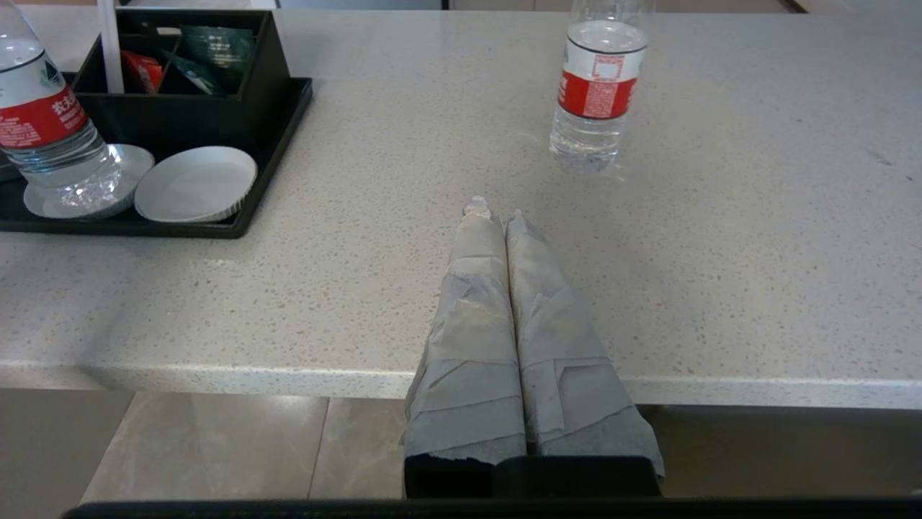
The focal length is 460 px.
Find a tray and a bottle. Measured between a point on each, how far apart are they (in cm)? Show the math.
Tray: pixel (126, 224), depth ≈ 38.8 cm
Bottle: pixel (606, 34), depth ≈ 36.4 cm
Difference across the image ≈ 42.5 cm
Depth difference = 38.8 - 36.4 = 2.4 cm
Straight-line distance = sqrt(difference across the image^2 + depth difference^2) = sqrt(42.5^2 + 2.4^2) = 42.6 cm
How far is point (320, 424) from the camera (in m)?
1.112
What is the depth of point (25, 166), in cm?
37.1
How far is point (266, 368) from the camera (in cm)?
31.5
